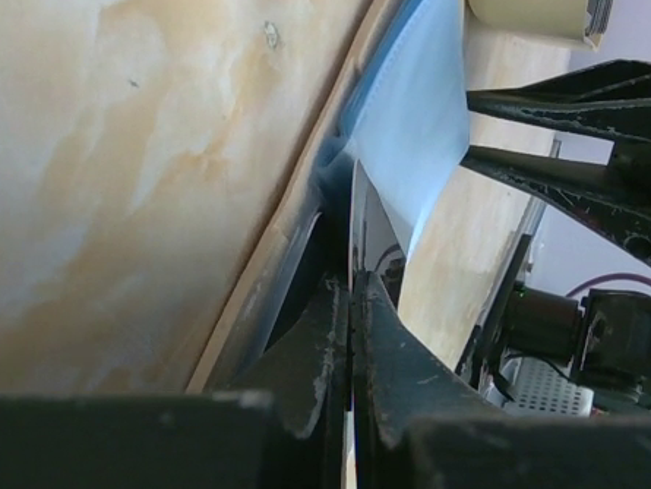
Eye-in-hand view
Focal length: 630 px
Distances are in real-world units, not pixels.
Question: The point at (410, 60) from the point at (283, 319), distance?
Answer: 7.2 cm.

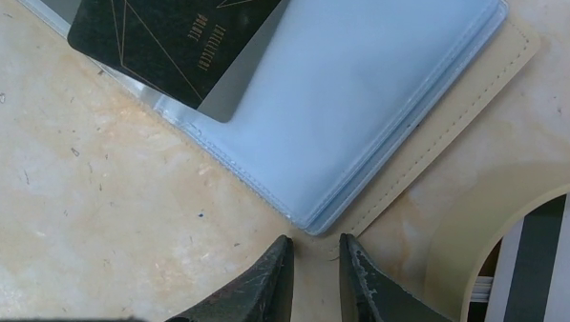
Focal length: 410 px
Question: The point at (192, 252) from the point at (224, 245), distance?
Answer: 1.2 cm.

